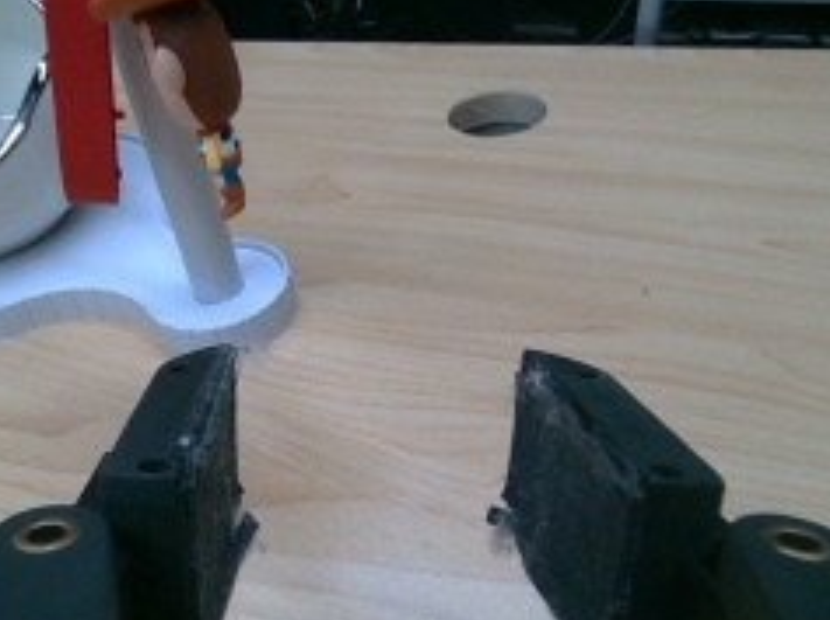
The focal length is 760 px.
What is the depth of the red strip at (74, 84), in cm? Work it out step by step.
Real size ≈ 1.6 cm
Opposite edges: (53, 86), (108, 81)
Size in the image = √((108 - 53)² + (86 - 81)²) = 55 px
Depth = focal length · real size / size in the image = 760 · 1.6 / 55 = 22.1 cm
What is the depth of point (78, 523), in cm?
6.9
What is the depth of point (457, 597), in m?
0.203
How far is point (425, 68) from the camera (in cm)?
44.2
